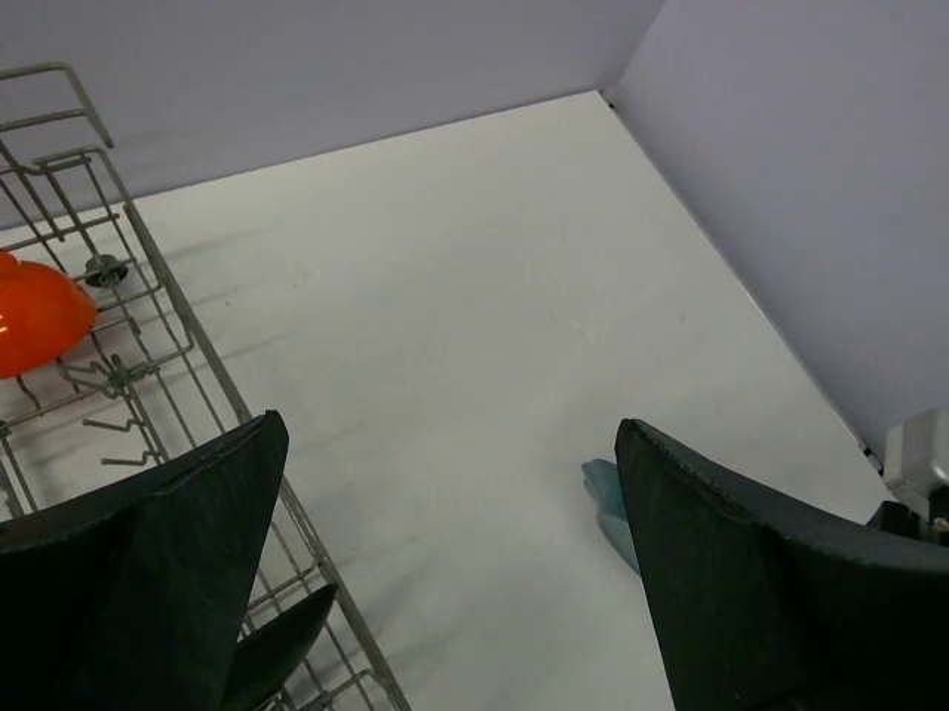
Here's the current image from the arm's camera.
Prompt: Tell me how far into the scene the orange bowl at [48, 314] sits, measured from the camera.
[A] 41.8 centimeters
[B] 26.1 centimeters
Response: [A] 41.8 centimeters

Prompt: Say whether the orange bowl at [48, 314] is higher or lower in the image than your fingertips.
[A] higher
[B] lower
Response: [A] higher

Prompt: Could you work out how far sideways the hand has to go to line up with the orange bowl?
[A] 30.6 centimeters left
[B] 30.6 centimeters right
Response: [A] 30.6 centimeters left

